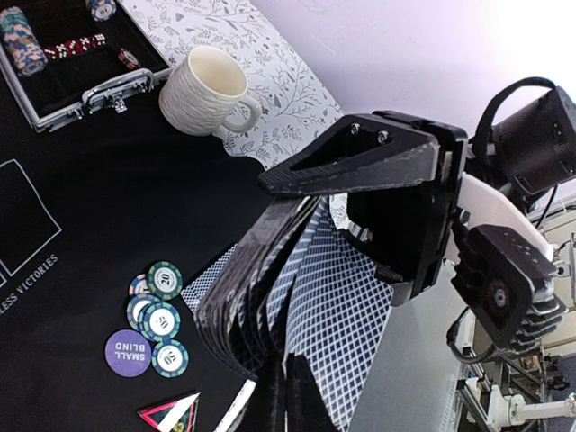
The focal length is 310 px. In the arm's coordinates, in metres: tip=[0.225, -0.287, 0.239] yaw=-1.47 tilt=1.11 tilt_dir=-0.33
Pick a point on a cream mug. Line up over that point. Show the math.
Cream mug: at (201, 94)
Spot straight below the gripper: (133, 353)
Gap right in the image: about -0.002 m
Gap up in the image: about 0.281 m
Image right, in the arm's axes = (cos(yaw), sin(yaw)) = (cos(-1.47), sin(-1.47)) = (0.101, -0.995)
Image up, in the arm's axes = (-sin(yaw), cos(yaw)) = (0.995, 0.101)
Move = gap right * image right + gap up * image up = -0.002 * (0.101, -0.995) + 0.281 * (0.995, 0.101) = (0.279, 0.030) m
New position = tip + move = (0.225, -0.287) + (0.279, 0.030) = (0.504, -0.257) m
Distance to move = sqrt(0.279^2 + 0.030^2) = 0.281 m
Lined up to begin with (within 0.02 m)? 0.281 >= 0.02, so no
